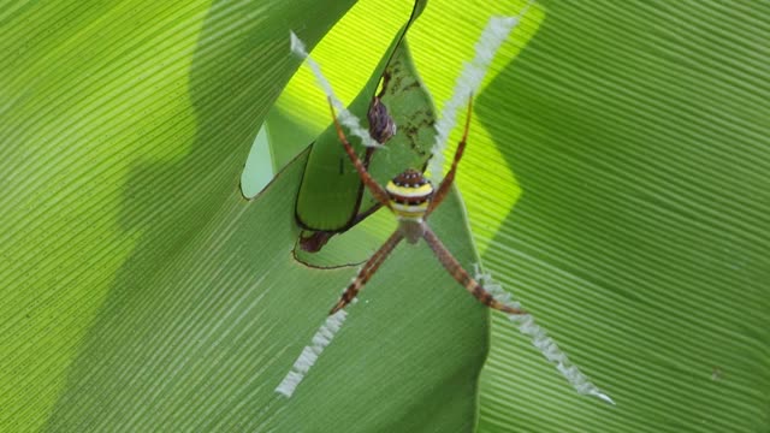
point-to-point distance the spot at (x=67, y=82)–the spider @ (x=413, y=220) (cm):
5.8
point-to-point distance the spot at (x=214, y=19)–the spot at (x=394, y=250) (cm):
5.4
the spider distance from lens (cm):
21.3
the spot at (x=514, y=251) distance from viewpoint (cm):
23.7
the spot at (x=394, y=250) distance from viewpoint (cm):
22.4
